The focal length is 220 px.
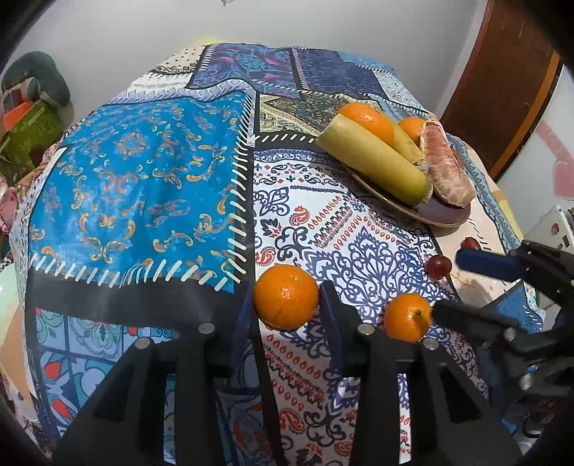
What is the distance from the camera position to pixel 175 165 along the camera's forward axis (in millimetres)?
166

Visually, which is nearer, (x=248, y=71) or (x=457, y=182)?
(x=457, y=182)

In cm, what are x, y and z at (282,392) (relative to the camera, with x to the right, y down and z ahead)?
(-0.3, 8.4, 9.3)

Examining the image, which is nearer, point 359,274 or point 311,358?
point 311,358

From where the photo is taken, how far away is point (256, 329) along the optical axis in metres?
0.114

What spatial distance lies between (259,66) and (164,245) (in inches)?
15.70

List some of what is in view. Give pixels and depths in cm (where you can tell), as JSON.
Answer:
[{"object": "smaller orange", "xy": [407, 317], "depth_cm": 11.1}, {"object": "large orange", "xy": [286, 302], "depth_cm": 10.5}, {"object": "wooden door", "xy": [502, 89]}, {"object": "brown plate", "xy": [445, 215], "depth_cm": 18.6}]

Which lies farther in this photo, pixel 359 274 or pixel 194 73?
pixel 194 73

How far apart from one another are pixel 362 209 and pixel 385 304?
0.271 ft

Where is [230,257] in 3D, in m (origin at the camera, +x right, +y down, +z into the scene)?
(-0.038, 0.017, 0.143)

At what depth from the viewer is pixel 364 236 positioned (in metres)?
0.168

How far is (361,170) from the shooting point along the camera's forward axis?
17.5cm

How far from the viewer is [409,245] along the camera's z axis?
0.172 m

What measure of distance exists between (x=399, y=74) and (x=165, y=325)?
1.949 metres

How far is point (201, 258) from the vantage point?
5.01 inches

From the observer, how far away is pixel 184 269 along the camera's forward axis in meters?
0.114

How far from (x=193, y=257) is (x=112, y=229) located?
80 mm

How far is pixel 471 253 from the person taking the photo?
4.39 inches
